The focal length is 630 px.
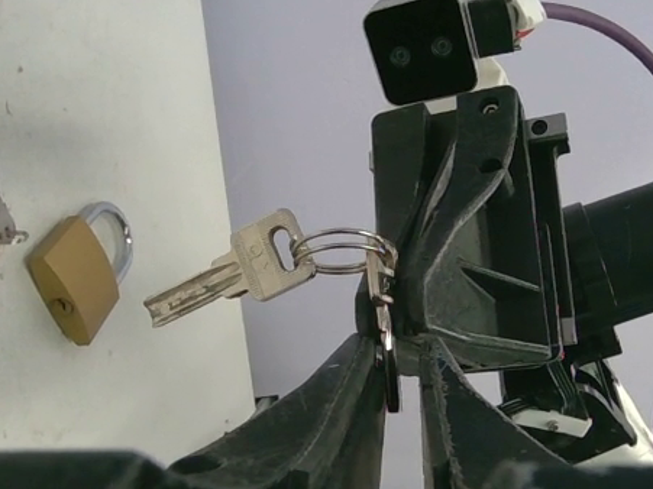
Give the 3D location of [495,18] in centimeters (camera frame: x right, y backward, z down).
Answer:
(7.0, -25.6, -9.4)

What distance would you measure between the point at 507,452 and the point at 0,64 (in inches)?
15.50

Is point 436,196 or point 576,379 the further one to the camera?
point 576,379

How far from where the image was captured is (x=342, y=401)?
0.10 meters

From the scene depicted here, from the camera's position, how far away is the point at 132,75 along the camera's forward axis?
1.761ft

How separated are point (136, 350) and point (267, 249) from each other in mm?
389

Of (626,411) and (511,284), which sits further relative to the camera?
(626,411)

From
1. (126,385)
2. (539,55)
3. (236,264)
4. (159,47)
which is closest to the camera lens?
(236,264)

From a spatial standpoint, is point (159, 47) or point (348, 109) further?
point (348, 109)

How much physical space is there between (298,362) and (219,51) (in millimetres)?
375

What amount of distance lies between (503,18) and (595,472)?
254 mm

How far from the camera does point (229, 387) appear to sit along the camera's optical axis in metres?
0.67

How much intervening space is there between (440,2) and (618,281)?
14.6 cm

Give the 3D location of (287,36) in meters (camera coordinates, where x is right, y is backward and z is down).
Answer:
(-0.041, -0.732, -0.233)

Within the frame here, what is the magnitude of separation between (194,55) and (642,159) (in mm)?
503

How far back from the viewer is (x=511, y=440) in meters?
0.08

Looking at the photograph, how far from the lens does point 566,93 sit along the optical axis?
689mm

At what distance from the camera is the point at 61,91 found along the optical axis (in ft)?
1.45

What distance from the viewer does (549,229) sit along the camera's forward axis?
0.742 feet

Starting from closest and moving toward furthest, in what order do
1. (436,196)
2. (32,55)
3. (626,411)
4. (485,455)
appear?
(485,455)
(436,196)
(626,411)
(32,55)

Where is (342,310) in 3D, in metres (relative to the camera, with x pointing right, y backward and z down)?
(0.021, -0.760, 0.080)

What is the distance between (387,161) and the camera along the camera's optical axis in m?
0.23

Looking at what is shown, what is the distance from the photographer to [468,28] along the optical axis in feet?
0.83
